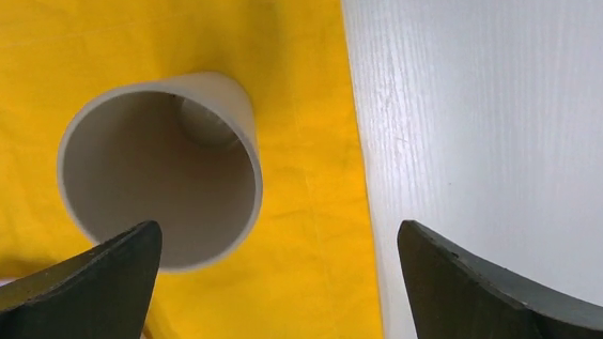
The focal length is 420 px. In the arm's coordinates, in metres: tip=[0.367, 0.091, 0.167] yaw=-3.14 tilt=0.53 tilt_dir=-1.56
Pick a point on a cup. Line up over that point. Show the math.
Cup: pixel (164, 152)
Where the gripper would land: (282, 123)
Gap right in the picture ≈ -0.075 m
Gap up in the picture ≈ -0.012 m
Picture right, in the arm's axes = (cos(yaw), sin(yaw)) = (cos(-3.14), sin(-3.14)) = (-1.000, -0.002)
Picture up, in the arm's axes = (-sin(yaw), cos(yaw)) = (0.002, -1.000)
Move = gap right × picture right + gap up × picture up = -0.075 × (-1.000, -0.002) + (-0.012) × (0.002, -1.000) = (0.075, 0.012) m
Goal = tip + move = (0.367, 0.091) + (0.075, 0.012) = (0.442, 0.103) m
Distance to move = √(0.075² + 0.012²) = 0.076 m
Already lined up (within 0.02 m)? 0.076 ≥ 0.02, so no
